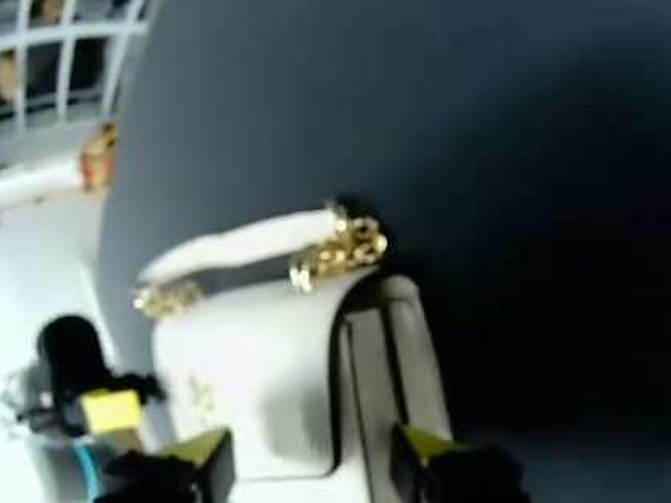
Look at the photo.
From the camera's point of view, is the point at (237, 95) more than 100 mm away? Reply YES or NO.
YES
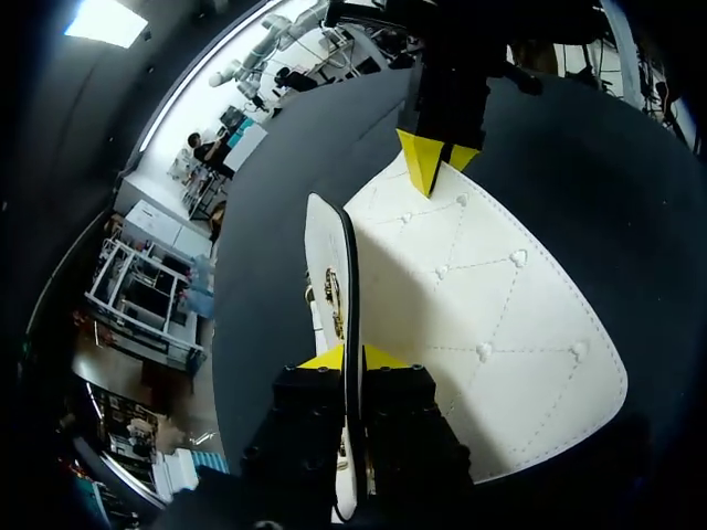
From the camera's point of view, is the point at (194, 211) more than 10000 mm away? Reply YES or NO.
NO
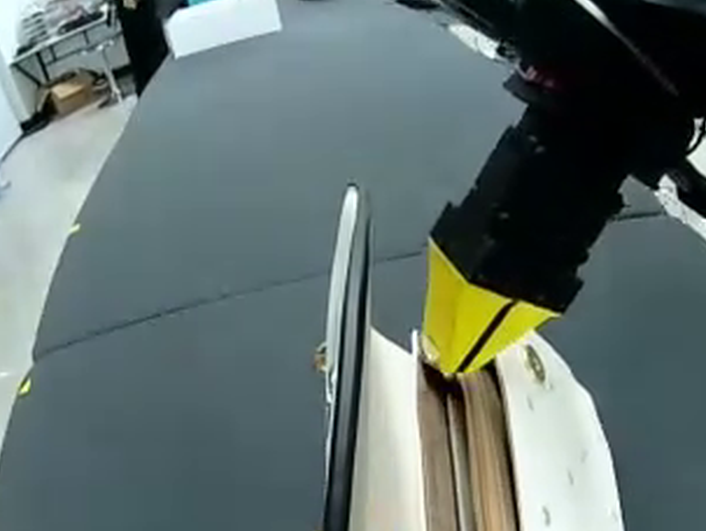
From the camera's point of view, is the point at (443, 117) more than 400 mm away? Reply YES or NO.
YES
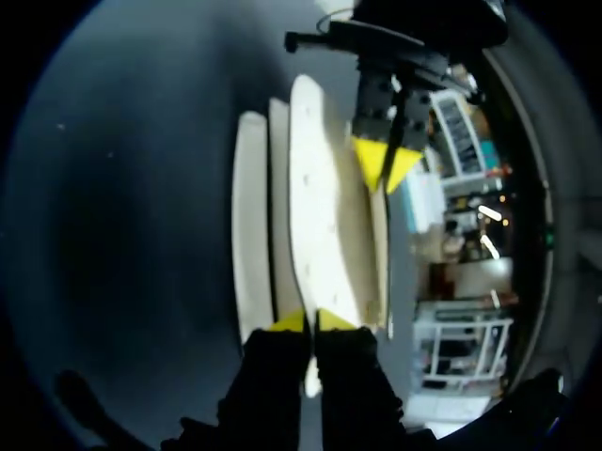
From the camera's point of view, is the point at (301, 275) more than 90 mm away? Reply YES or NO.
YES
